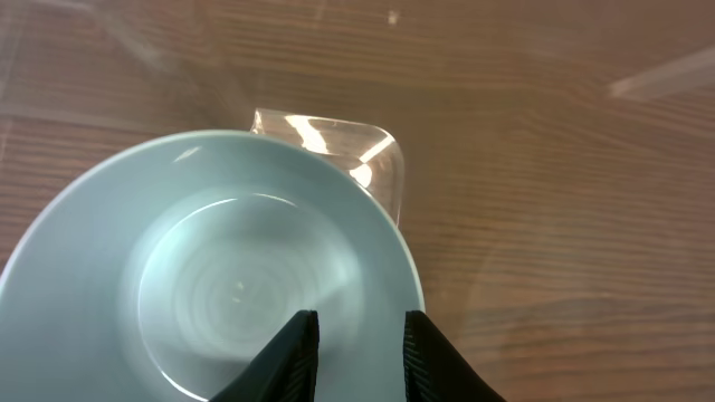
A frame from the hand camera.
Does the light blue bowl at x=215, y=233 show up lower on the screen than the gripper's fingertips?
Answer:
No.
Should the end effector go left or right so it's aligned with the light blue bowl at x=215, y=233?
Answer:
Left!
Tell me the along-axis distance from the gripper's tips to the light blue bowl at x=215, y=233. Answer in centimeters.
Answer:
About 4.8 centimeters along the axis.
